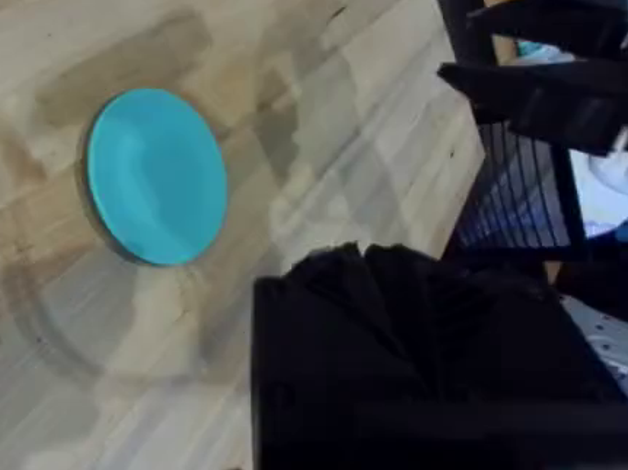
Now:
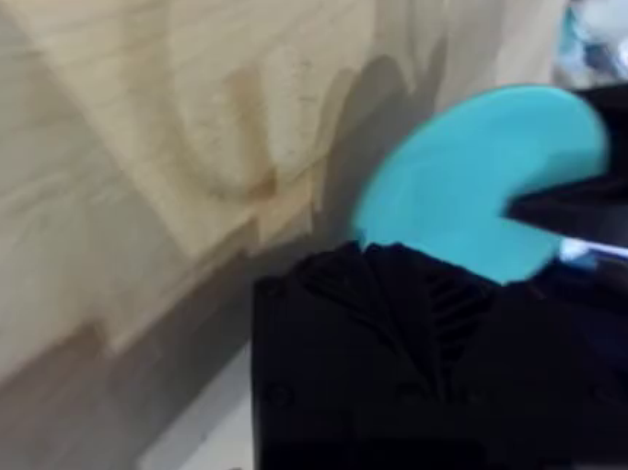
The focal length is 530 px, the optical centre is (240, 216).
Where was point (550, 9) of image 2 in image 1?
[407, 19]
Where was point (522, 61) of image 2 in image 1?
[379, 65]
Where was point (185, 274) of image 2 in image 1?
out of view
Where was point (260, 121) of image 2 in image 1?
[11, 137]
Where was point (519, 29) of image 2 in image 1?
[353, 42]
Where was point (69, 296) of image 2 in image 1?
out of view
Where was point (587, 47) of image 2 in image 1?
hidden
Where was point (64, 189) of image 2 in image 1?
out of view
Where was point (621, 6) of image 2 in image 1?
out of view
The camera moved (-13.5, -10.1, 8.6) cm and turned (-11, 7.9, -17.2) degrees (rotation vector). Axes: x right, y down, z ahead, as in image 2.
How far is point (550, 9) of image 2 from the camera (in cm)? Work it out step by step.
Match in image 1: (407, 19)
Lens distortion: small
Without the rotation = (407, 19) rotated by (11, -7.9, 17.2) degrees = (409, -42)
Disparity in x = 409 - 550 = -141 px
Pixels from centre = 409 - 240 = 169 px
Depth = (focal length · move right - pixels from centre · move ahead) / disparity = (530 · (-13.5) - 169 · 8.6) / (-141) = (-7155 - 1453.4) / (-141) = -8608.4 / (-141) = 61.1 cm
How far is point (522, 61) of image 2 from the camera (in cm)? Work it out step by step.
Match in image 1: (379, 65)
Lens distortion: small
Without the rotation = (379, 65) rotated by (11, -7.9, 17.2) degrees = (366, -4)
Disparity in x = 366 - 522 = -156 px
Pixels from centre = 366 - 240 = 126 px
Depth = (focal length · move right - pixels from centre · move ahead) / disparity = (530 · (-13.5) - 126 · 8.6) / (-156) = (-7155 - 1083.6) / (-156) = -8238.6 / (-156) = 52.8 cm
